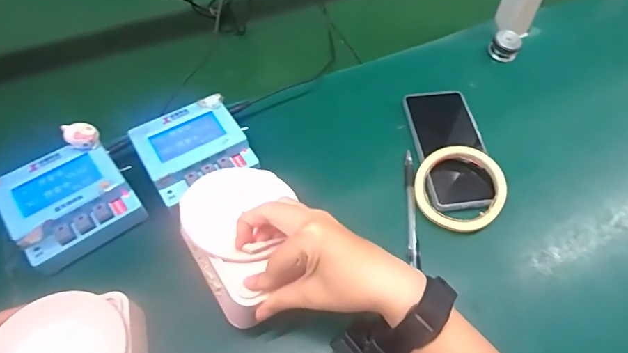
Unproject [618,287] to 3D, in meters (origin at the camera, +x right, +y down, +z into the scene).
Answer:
(0.311, 0.114, 0.400)

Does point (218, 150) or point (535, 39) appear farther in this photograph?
point (535, 39)

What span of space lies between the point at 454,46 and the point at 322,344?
0.44 meters

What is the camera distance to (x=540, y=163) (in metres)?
0.49

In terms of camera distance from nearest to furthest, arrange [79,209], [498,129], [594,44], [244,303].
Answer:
[244,303], [79,209], [498,129], [594,44]

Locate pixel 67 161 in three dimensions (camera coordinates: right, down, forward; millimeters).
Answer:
(-242, -15, 428)

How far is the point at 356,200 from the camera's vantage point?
0.52 m

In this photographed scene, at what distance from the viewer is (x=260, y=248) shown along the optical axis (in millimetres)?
344

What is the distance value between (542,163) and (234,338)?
0.41m

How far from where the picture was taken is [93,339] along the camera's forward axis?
13.06 inches

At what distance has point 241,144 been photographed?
442 mm

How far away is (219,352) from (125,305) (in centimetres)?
8.9

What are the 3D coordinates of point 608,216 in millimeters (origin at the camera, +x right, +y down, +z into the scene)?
(346, 47, 463)

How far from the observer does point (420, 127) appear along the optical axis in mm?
499

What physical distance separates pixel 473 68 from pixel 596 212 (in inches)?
9.66

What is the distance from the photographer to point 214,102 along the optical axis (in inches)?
18.36

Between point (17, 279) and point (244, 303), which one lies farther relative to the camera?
point (17, 279)

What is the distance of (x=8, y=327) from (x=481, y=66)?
590 millimetres

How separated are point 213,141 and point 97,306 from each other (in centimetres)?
18.1

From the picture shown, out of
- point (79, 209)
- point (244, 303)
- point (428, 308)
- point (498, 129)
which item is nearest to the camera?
point (428, 308)

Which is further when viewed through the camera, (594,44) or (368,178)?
(594,44)

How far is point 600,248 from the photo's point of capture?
1.429 ft

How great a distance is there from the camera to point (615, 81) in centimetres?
56.7
